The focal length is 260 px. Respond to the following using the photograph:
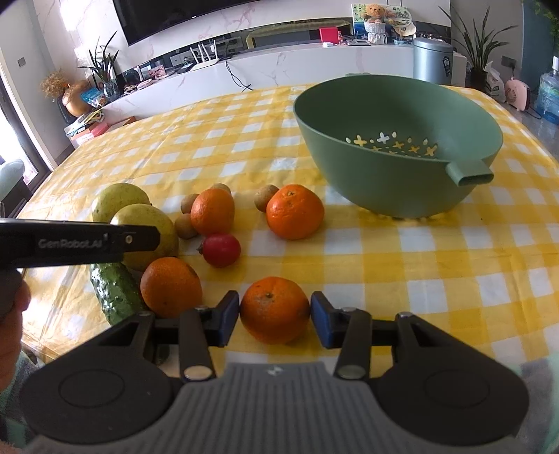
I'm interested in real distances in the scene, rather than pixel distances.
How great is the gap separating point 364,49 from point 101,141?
1.523 m

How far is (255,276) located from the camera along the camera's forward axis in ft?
0.671

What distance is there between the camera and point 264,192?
0.777 feet

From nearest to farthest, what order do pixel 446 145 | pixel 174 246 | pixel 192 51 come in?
pixel 174 246
pixel 446 145
pixel 192 51

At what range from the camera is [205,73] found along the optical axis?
1.489 metres

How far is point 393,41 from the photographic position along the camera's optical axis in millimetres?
1256

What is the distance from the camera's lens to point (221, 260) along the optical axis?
20.6 centimetres

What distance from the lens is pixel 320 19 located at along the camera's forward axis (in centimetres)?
132.8

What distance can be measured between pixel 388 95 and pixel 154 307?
1.071 feet

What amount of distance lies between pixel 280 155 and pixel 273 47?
1.686m

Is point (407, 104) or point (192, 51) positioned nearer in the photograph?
point (407, 104)

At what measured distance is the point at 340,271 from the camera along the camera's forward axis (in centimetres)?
19.4

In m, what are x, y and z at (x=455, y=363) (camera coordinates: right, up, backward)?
(0.048, -0.034, -0.052)

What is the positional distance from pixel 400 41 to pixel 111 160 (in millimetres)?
1806

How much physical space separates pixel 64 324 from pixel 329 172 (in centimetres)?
30.7

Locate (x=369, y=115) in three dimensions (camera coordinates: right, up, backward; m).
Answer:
(0.113, 0.145, -0.279)

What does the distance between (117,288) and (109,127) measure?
2.326m

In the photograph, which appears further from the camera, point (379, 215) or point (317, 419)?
point (379, 215)

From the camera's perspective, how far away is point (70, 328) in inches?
7.82

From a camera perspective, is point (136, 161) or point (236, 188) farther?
point (136, 161)

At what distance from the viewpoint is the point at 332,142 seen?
158 millimetres

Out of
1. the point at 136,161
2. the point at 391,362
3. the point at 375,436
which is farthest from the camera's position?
the point at 136,161

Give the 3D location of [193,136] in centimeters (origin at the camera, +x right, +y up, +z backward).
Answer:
(-13.9, 16.8, -41.0)
